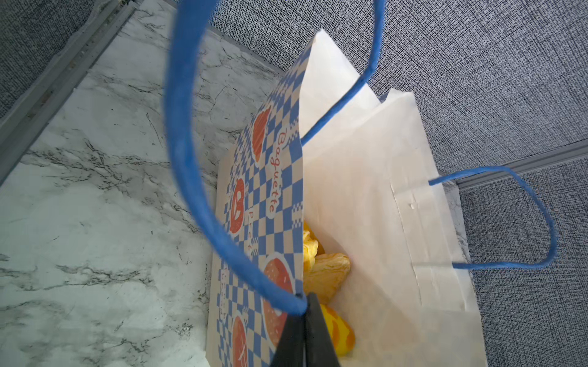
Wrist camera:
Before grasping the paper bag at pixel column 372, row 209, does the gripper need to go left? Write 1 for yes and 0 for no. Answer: 0
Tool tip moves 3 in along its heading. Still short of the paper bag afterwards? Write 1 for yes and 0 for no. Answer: 1
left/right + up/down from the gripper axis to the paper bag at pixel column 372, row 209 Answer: 3.2 in to the right, 1.4 in down
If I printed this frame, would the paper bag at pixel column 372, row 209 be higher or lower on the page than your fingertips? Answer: higher
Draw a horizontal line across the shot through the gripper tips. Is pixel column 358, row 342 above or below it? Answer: below
